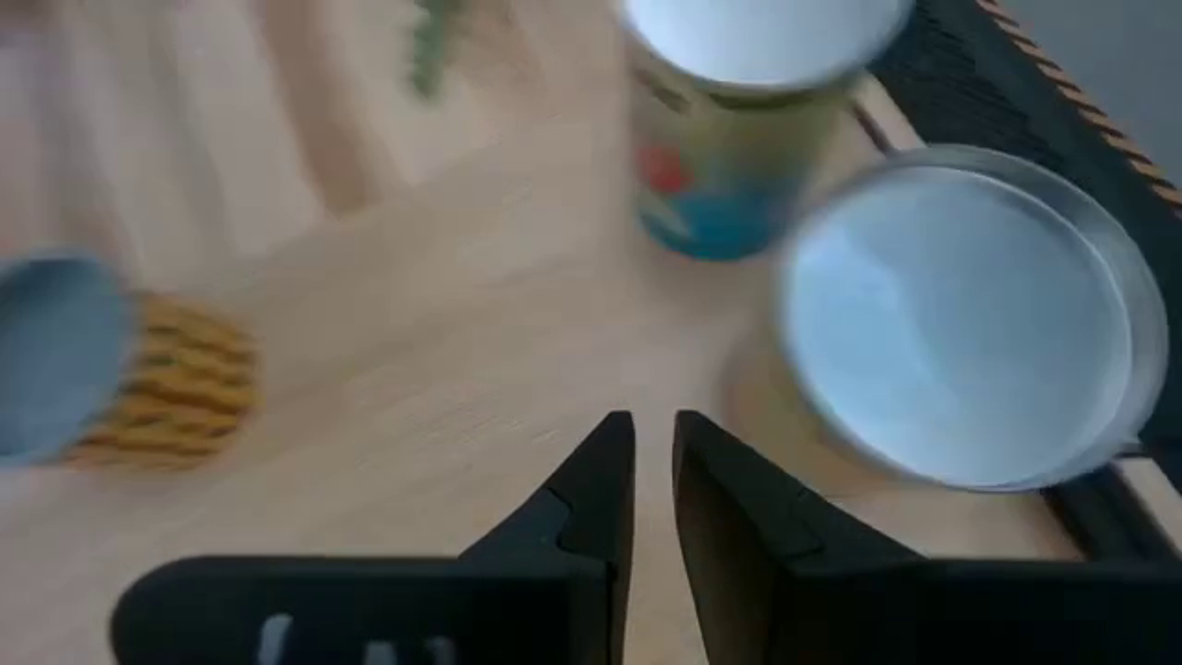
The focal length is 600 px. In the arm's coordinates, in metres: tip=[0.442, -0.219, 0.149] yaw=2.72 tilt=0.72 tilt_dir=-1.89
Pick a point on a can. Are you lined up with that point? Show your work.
Can: at (970, 307)
Where the gripper would land, going straight down: (654, 493)
Offset right in the picture ≈ 0.060 m
Offset up in the picture ≈ 0.023 m
Picture right, in the arm's axes = (cos(yaw), sin(yaw)) = (cos(2.72), sin(2.72)) = (-0.912, 0.409)
Picture up, in the arm's axes = (-sin(yaw), cos(yaw)) = (-0.409, -0.912)
Move = offset right · picture right + offset up · picture up = 0.060 · (-0.912, 0.409) + 0.023 · (-0.409, -0.912) = (-0.064, 0.004) m
New position = tip + move = (0.442, -0.219) + (-0.064, 0.004) = (0.378, -0.215) m
Distance to move = √((-0.064)² + 0.004²) = 0.064 m
Lined up (within 0.02 m)? 0.064 ≥ 0.02, so no
